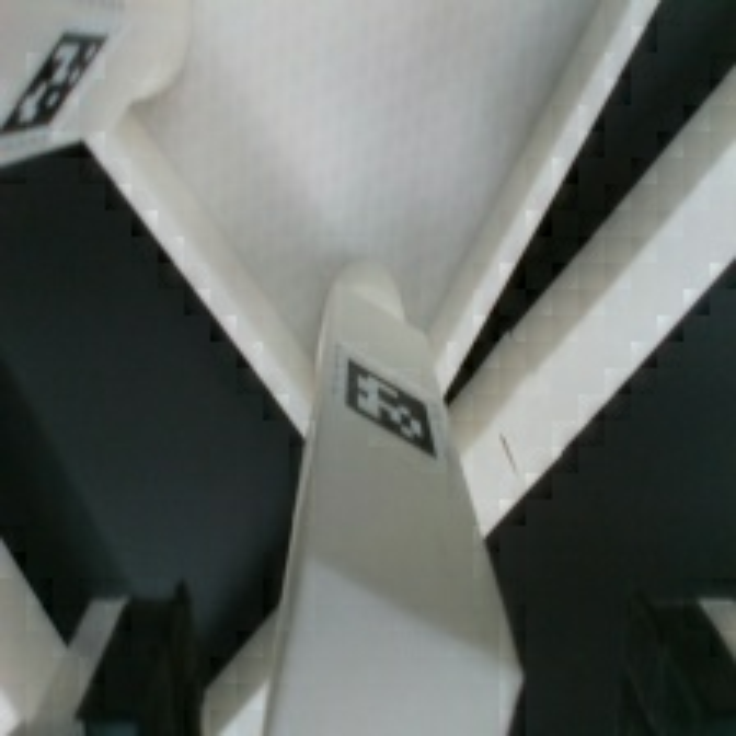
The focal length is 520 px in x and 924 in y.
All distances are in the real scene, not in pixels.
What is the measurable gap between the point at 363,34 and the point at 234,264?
6.8cm

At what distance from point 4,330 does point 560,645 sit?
0.248m

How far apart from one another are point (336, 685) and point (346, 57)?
0.148 metres

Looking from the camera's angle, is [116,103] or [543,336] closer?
[116,103]

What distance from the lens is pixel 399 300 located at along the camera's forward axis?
7.85 inches

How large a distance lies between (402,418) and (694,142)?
14.3cm

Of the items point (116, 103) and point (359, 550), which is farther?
point (116, 103)

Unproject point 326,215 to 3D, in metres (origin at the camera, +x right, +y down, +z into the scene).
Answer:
(-0.018, -0.032, 0.199)

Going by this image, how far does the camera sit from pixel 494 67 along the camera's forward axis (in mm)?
191

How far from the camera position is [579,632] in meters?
0.238

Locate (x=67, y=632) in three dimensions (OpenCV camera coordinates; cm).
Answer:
(-13.6, 6.8, 23.2)

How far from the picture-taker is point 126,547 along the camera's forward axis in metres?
0.226

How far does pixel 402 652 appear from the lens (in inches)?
2.72

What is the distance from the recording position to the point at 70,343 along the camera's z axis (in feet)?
0.686

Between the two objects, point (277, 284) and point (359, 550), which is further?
point (277, 284)

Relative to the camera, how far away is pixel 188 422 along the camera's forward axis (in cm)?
21.6

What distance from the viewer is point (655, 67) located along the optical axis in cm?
19.5
